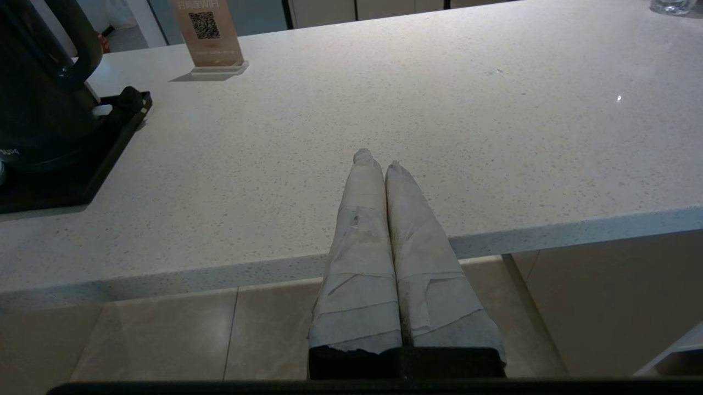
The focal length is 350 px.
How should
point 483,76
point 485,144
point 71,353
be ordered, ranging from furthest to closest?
point 71,353, point 483,76, point 485,144

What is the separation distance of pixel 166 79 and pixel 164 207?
1.019 feet

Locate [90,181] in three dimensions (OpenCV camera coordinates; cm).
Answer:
(-28.5, -1.9, 38.1)

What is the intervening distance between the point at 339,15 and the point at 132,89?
1501 mm

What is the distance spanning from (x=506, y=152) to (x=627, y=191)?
0.113 metres

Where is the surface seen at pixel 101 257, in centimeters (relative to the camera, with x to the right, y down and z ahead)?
(-22.4, 5.3, 31.3)

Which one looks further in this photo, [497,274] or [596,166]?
[497,274]

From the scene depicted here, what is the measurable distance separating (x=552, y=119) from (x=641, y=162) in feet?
0.331

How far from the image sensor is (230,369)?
112.7 centimetres

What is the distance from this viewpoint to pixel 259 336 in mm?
1198

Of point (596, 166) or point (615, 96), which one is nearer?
point (596, 166)

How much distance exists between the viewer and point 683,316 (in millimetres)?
549

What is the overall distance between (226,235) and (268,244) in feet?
0.143

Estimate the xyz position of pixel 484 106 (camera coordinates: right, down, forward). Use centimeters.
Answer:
(16.6, -11.6, 44.2)

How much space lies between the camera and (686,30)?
1.754ft

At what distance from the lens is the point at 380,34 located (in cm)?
63.9

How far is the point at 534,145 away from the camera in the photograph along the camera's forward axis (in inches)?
14.97

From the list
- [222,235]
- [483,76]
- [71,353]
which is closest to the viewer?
[222,235]

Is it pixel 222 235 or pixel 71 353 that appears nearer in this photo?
pixel 222 235

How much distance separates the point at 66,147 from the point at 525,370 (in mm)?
1215

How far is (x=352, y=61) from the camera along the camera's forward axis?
1.864 feet

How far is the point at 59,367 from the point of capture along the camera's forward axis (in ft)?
3.579

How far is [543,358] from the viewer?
1.063 m
